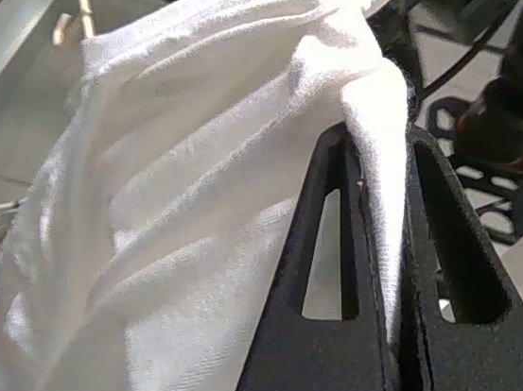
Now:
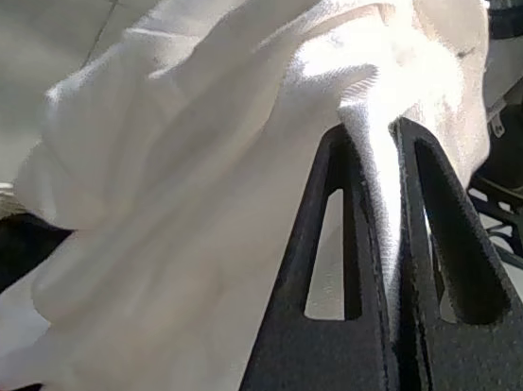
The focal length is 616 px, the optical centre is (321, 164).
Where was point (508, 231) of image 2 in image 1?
[506, 207]
